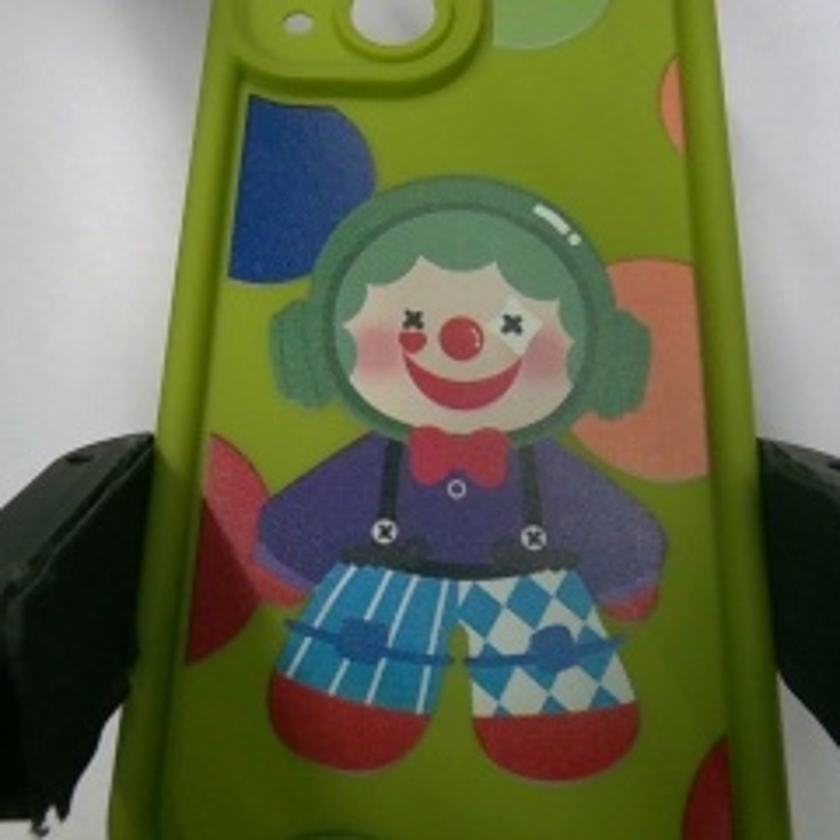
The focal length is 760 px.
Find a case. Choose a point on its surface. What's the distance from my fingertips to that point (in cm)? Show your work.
Where the fingertips would meet: at (430, 478), depth ≈ 11.2 cm
Case: at (453, 435), depth ≈ 8.1 cm
Forward = object depth - fingertip depth = 8.1 - 11.2 = -3.1 cm
Right of the fingertips ≈ 0.0 cm
Down from the fingertips ≈ -0.7 cm
Distance = √(forward² + right² + down²) = √((-3.1)² + 0.0² + (-0.7)²) = 3.2 cm
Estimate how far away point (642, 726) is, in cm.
7.2
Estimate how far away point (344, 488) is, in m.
0.080
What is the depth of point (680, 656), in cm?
7.4
